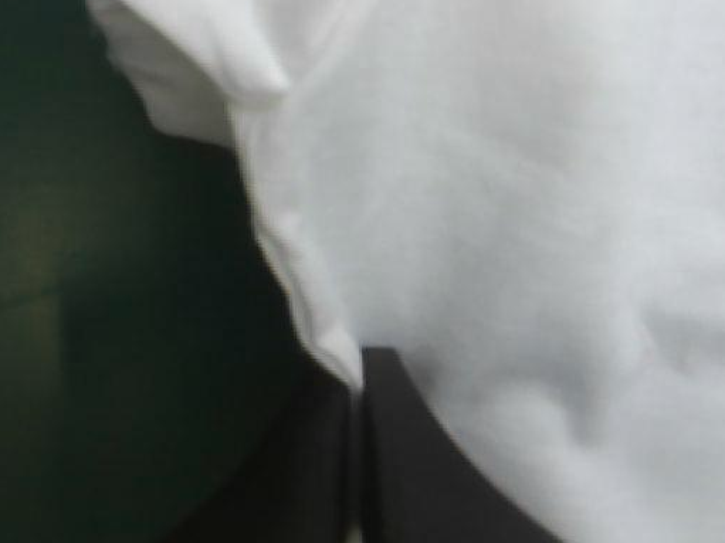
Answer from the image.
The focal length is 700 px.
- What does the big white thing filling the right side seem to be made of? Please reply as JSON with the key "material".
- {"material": "fabric"}
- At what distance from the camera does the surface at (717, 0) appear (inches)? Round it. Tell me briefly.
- About 5 inches from the camera.
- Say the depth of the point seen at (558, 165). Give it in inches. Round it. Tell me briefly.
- That's 5 inches.
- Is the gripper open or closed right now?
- Closed, or very nearly so
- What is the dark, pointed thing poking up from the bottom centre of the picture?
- It looks like the black fingertips of the gripper.
